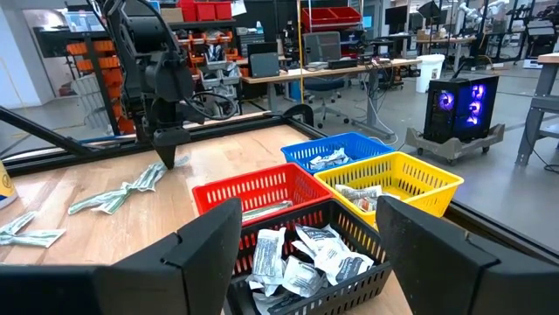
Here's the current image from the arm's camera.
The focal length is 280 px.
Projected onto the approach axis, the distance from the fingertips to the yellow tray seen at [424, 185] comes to 25.6 centimeters.
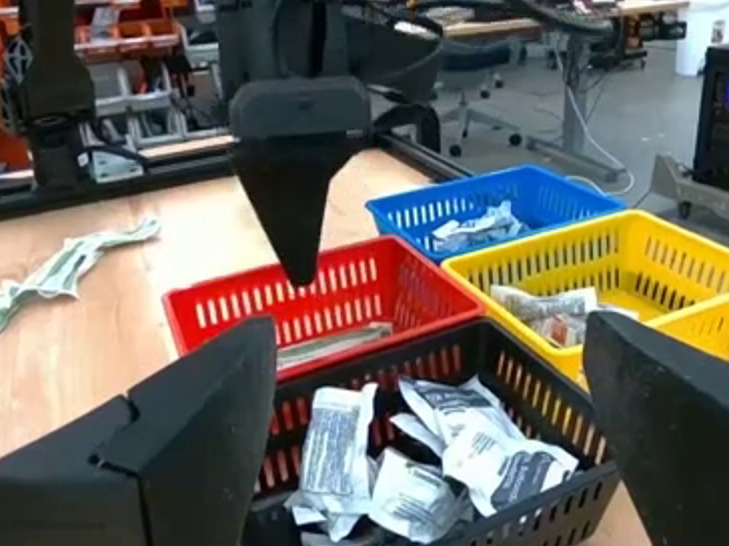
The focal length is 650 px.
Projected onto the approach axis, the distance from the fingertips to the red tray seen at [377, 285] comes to 29.0 centimeters.
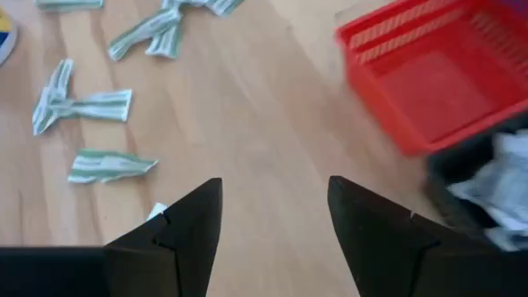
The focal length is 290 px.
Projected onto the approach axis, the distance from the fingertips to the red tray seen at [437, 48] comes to 17.7 centimeters.
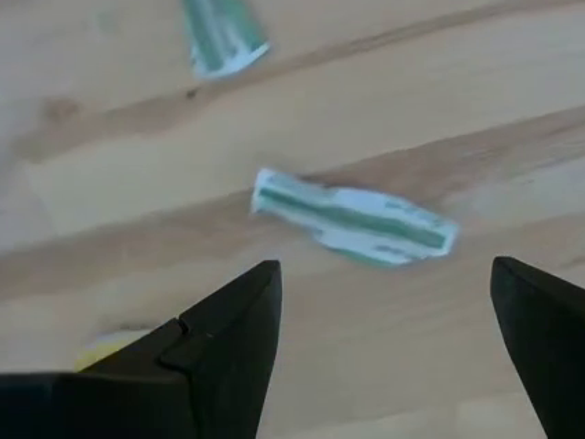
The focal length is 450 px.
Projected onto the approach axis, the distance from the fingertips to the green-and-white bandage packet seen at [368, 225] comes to 8.2 centimeters.
